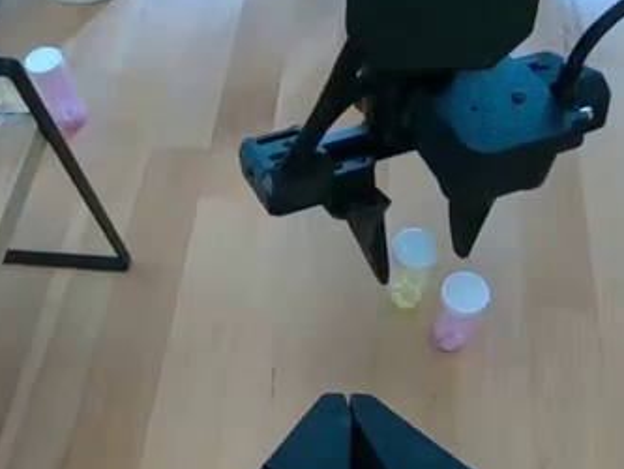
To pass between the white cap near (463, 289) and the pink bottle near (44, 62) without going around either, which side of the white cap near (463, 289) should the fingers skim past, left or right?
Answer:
Left
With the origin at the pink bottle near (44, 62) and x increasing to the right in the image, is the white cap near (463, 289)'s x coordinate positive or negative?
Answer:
Positive
